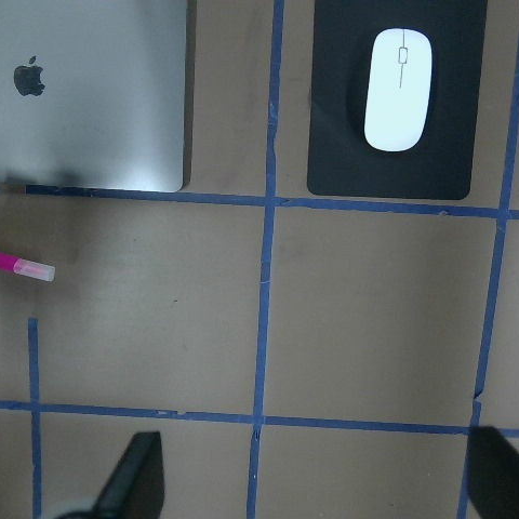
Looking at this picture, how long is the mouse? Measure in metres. 0.113 m
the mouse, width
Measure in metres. 0.059 m
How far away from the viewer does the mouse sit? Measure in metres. 0.474 m
